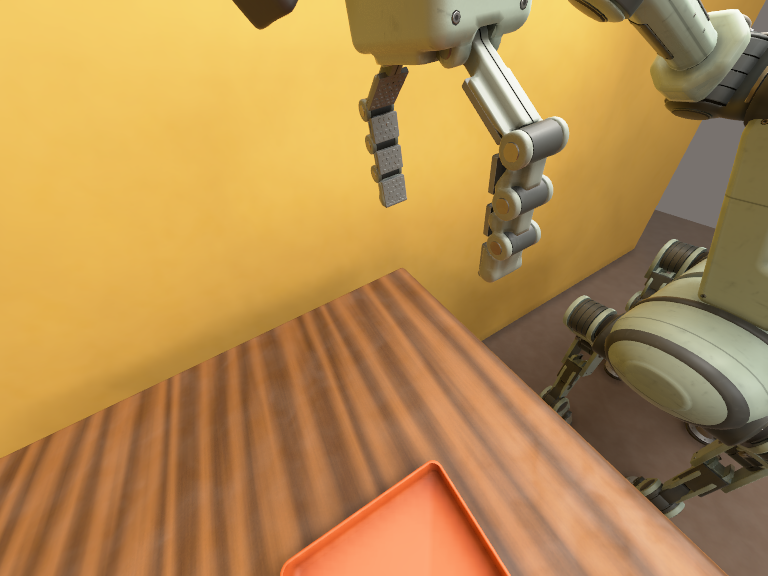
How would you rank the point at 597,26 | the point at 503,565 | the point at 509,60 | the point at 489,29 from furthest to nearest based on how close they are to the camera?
the point at 597,26 > the point at 509,60 > the point at 503,565 > the point at 489,29

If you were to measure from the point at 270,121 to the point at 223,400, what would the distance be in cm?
45.6

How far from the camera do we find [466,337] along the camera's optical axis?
0.433 metres

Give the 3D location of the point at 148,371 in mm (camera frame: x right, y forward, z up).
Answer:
(-521, 635, -185)

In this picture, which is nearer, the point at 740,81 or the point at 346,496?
the point at 346,496

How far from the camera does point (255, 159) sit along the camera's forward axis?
20.11 inches

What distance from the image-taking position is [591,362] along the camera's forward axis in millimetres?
816

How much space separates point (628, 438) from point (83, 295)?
153.1 centimetres

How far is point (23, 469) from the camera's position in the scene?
1.271 feet

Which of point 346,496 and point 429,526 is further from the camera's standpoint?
point 346,496

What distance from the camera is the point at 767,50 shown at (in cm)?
40.5

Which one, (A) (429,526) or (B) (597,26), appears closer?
(A) (429,526)

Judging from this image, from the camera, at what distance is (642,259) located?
5.187ft

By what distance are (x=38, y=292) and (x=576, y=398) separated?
4.956 ft

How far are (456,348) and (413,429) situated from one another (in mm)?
131

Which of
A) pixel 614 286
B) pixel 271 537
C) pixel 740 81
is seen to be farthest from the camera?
pixel 614 286

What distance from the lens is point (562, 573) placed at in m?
0.245

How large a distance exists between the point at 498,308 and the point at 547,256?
0.296 m

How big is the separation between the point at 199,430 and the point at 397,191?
406mm

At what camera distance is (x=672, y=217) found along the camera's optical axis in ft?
5.911

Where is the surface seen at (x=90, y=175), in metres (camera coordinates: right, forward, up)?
(-0.431, 0.422, 0.165)

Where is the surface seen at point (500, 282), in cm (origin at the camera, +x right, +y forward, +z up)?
(46.5, 114.7, 2.2)

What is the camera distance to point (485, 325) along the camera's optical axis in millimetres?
1290
